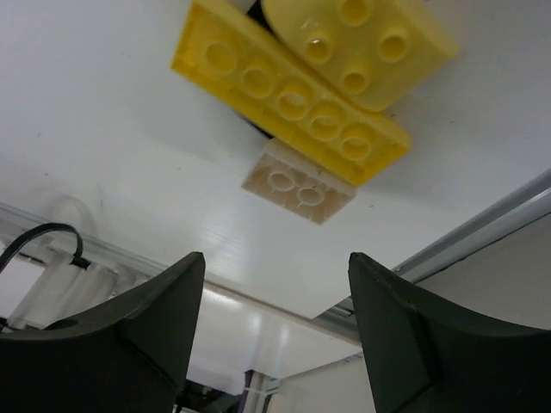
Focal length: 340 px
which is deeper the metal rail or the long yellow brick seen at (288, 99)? The metal rail
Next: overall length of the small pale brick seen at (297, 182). 47 mm
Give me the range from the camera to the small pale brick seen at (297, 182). 158 mm
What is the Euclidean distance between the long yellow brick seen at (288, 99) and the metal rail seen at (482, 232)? 154 mm
